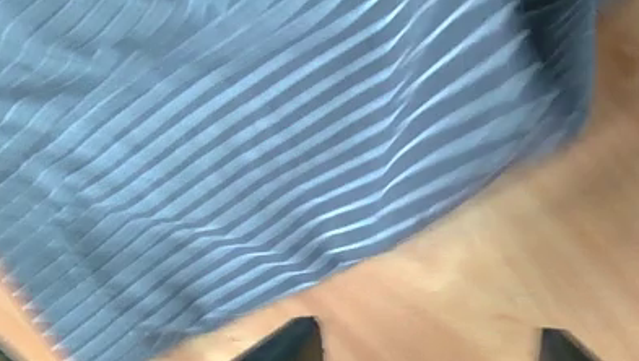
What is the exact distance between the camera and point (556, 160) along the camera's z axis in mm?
211

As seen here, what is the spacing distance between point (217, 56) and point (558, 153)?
11.4 cm

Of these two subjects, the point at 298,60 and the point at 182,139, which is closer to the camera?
the point at 298,60

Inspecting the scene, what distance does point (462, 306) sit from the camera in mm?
238

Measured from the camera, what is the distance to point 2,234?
270mm

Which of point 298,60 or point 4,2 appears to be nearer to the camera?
point 298,60

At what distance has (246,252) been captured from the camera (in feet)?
0.830

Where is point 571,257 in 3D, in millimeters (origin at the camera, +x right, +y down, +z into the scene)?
(83, 25, 218)

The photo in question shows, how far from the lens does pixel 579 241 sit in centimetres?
21.6

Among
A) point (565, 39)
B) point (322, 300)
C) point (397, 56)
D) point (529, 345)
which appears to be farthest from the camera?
point (322, 300)

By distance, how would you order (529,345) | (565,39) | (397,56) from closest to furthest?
(565,39), (397,56), (529,345)

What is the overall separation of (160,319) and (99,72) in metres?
0.089

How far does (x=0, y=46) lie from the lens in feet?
0.871

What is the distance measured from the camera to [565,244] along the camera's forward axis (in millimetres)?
218

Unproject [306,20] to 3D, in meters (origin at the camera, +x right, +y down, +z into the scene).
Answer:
(-0.003, -0.049, 0.225)

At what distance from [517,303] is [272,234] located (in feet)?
0.289

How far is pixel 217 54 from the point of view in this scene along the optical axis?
0.239 meters

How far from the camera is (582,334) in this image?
0.225 m

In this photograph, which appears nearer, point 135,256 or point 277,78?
point 277,78

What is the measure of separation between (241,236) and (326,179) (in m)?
0.039

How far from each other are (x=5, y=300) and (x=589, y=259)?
0.231m

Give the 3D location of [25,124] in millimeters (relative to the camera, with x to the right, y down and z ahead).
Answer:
(-100, -18, 269)
